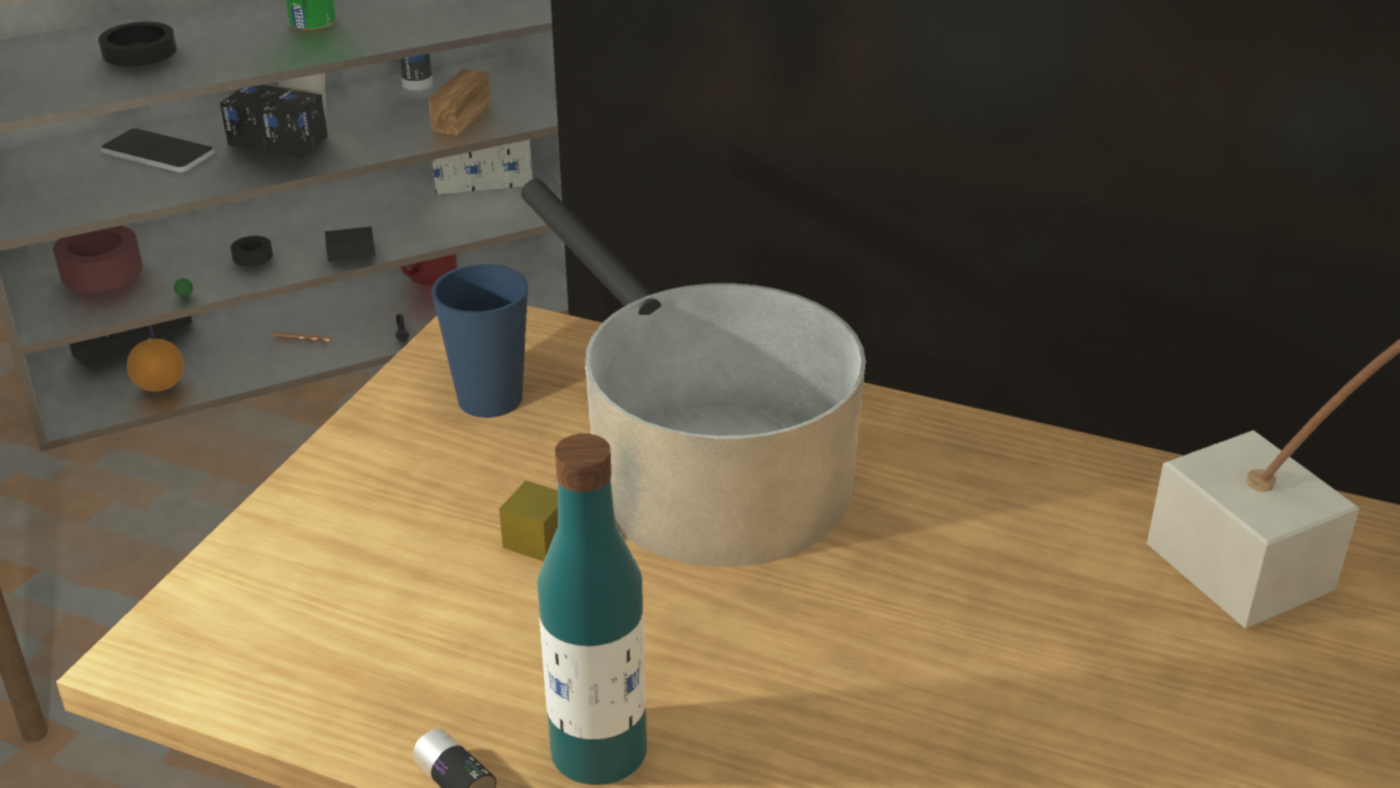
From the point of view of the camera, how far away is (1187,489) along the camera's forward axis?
1095 millimetres

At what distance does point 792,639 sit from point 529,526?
202 mm

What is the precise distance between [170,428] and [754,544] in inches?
57.10

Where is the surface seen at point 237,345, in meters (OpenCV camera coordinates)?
(-0.716, -0.075, 2.487)

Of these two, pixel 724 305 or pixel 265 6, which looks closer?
pixel 724 305

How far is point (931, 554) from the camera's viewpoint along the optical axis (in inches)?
45.12

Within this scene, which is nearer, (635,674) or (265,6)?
(635,674)

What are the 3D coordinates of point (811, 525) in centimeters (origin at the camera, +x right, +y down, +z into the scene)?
(7.9, 9.3, 114.1)

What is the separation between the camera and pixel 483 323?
4.005 ft

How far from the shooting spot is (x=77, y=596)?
2.035 meters

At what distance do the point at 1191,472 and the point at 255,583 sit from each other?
0.652 meters

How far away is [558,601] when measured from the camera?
89.5cm

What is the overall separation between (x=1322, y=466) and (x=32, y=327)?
1689 mm

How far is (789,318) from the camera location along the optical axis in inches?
48.34

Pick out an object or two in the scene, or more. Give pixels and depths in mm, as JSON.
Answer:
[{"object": "bottle", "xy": [592, 625], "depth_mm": 897}, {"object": "pot", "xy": [718, 389], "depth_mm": 1280}]

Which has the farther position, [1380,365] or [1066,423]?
[1066,423]

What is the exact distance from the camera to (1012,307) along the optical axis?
1.486 m

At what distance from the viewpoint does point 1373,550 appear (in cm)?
114.9
